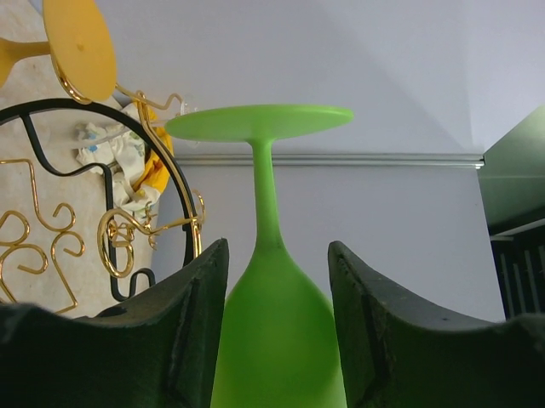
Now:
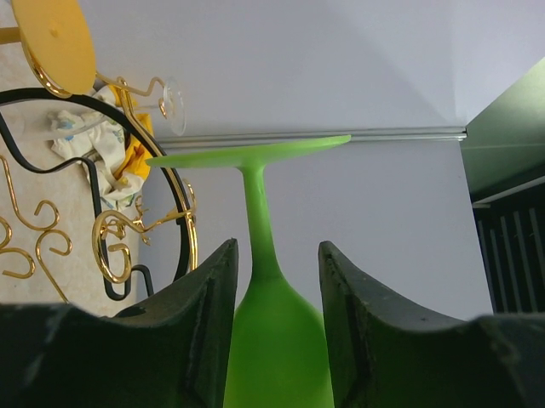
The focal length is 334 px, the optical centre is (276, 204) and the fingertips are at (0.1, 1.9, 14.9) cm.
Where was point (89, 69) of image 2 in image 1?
[109, 78]
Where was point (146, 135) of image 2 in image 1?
[163, 148]
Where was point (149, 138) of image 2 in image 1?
[165, 152]
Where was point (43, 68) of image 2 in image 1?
[67, 76]
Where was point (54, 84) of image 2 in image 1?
[77, 91]
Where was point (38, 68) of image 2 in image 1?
[63, 76]
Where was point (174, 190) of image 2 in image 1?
[182, 197]
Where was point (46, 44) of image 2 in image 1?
[71, 56]
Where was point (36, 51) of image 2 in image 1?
[61, 61]
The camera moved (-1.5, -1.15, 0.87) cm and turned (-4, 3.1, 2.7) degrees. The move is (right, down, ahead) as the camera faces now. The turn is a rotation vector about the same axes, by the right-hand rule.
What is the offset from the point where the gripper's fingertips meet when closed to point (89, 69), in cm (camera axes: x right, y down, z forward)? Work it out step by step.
In image 1: (109, 78)
Lens distortion: small
Without the rotation = (109, 78) rotated by (4, -3.1, -2.7) degrees = (74, 55)
Parallax in x = 74 − 89 = -15 px
Pixels from centre = 74 − 276 = -202 px
Depth = (focal length × move right − pixels from centre × move ahead) ÷ parallax = (334 × (-1.5) − (-202) × 0.87) ÷ (-15) = (-501 − (-175.74)) ÷ (-15) = -325.26 ÷ (-15) = 21.7 cm
Right of the camera ≈ -12.3 cm
Down from the camera ≈ -8.9 cm
From the fingertips = (right, down, depth) − fingertips = (-12.3, -8.9, 21.7) − (0.1, 1.9, 14.9) = (-12.4, -10.8, 6.8) cm
Between the fingers? no
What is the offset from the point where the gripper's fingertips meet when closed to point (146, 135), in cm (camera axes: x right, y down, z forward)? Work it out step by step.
In image 1: (163, 148)
Lens distortion: small
Without the rotation = (163, 148) rotated by (4, -3.1, -2.7) degrees = (138, 128)
Parallax in x = 138 − 146 = -8 px, too small to triangulate
Depth ≈ 30.1 cm
Right of the camera = (x − centre x) × depth ÷ focal length = (146 − 276) × 30.1 ÷ 334 = -11.7 cm
Down from the camera = (y − centre y) × depth ÷ focal length = (135 − 204) × 30.1 ÷ 334 = -6.2 cm
From the fingertips = (right, down, depth) − fingertips = (-11.7, -6.2, 30.1) − (0.1, 1.9, 14.9) = (-11.8, -8.1, 15.2) cm
Between the fingers? no
